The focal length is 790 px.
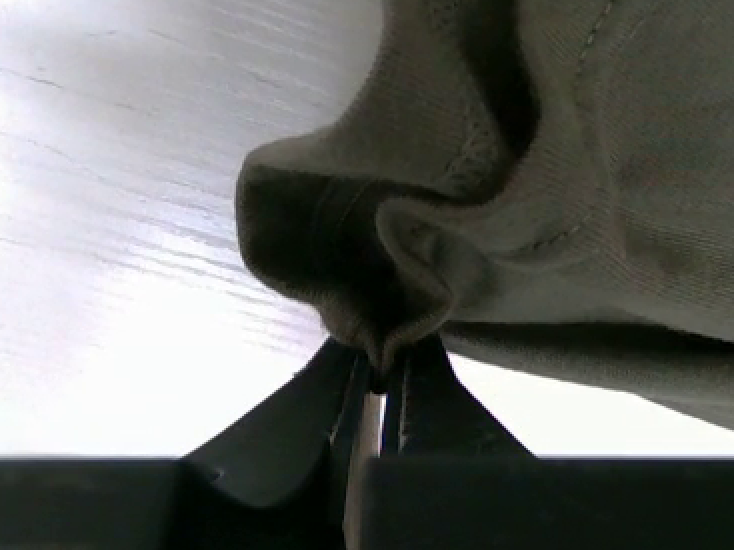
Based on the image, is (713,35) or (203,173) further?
(203,173)

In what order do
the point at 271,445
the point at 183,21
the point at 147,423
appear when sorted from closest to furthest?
1. the point at 271,445
2. the point at 183,21
3. the point at 147,423

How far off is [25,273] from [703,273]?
12.7 centimetres

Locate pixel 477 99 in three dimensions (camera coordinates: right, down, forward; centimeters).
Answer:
(1.5, -2.3, 10.3)

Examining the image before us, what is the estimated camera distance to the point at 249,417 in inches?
3.73

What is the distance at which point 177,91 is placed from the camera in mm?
120

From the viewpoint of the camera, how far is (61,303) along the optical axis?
166mm

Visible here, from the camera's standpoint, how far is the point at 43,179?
0.137m

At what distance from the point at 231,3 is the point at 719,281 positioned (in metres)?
0.089

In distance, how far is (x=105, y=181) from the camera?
0.136 metres

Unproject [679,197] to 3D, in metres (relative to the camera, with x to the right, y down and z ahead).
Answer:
(0.048, -0.012, 0.117)

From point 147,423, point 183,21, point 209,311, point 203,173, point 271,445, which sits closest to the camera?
point 271,445

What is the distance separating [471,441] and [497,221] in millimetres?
42

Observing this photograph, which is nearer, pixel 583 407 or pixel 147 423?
pixel 583 407

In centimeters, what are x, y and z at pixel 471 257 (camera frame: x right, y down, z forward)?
(1.7, -0.3, 12.7)

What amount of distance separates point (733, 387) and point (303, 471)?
106mm

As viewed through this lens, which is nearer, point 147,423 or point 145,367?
point 145,367

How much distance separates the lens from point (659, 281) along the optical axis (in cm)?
12.8

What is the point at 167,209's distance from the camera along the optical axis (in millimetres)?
141

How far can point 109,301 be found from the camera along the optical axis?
165 mm

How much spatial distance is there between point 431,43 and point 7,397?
0.499 feet

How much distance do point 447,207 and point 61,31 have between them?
0.060m

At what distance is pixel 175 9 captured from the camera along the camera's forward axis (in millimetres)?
108
